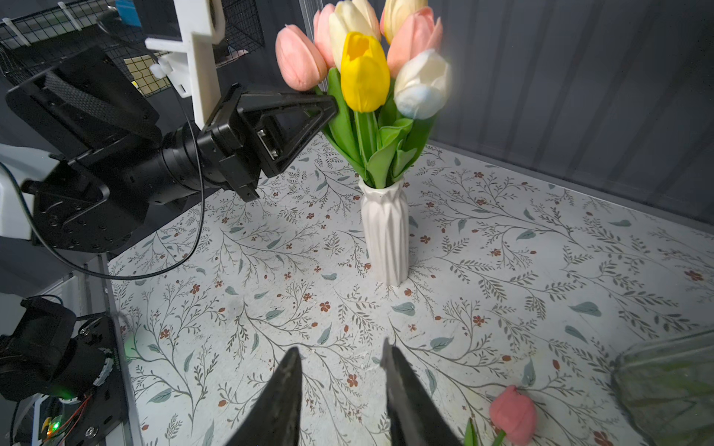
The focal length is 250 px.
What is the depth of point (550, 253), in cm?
37.5
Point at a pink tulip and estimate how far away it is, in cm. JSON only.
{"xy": [301, 62], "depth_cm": 18.2}
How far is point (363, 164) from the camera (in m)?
0.242
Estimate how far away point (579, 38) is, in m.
0.354
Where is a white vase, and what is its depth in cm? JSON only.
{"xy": [385, 209], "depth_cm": 28.9}
